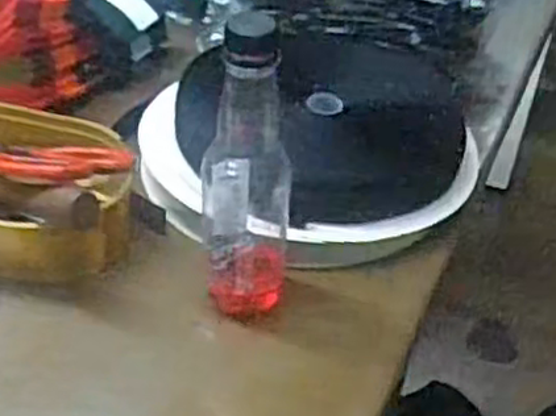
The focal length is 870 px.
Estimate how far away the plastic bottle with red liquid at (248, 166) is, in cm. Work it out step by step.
Endpoints: (246, 12), (246, 320)
Actual span ~ 19.5 cm
Apparent span = 320 - 12 = 308 px
Depth = focal length * actual span / apparent span = 870 * 19.5 / 308 = 55.1 cm
